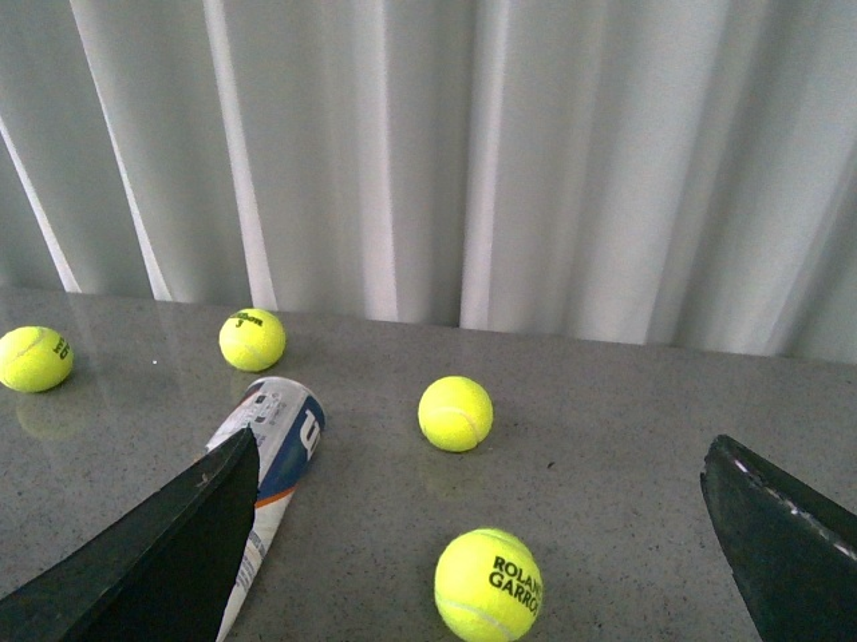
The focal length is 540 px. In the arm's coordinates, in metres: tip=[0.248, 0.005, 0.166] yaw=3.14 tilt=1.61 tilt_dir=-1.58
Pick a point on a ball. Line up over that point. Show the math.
Ball: at (489, 587)
Going straight down, the gripper lands: below the picture
Gap right in the picture: about 0.022 m
Gap up in the picture: about 0.120 m
Picture right, in the arm's axes = (cos(yaw), sin(yaw)) = (cos(3.14), sin(3.14)) = (-1.000, 0.002)
Picture up, in the arm's axes = (-sin(yaw), cos(yaw)) = (-0.002, -1.000)
Move = gap right * picture right + gap up * picture up = 0.022 * (-1.000, 0.002) + 0.120 * (-0.002, -1.000) = (-0.022, -0.120) m
New position = tip + move = (0.248, 0.005) + (-0.022, -0.120) = (0.226, -0.115) m
Distance to move = sqrt((-0.022)^2 + (-0.120)^2) = 0.122 m
Lined up to begin with (within 0.02 m)? 0.122 >= 0.02, so no
